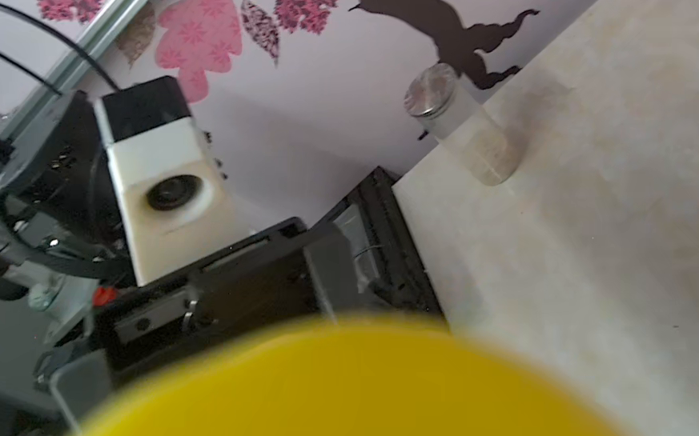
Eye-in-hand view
* **estimated depth of the metal lid located at column 431, row 90:** 60.8cm
* **nearer of the surface at column 254, row 435 and the surface at column 36, row 154:** The surface at column 254, row 435
* **depth reading for the surface at column 379, row 24:** 71.9cm
* **depth of the surface at column 541, row 80:** 70.8cm
* **z offset the surface at column 564, row 168 from the surface at column 73, row 160:** 35.1cm
* **the surface at column 403, row 156 depth (from camera):** 86.6cm
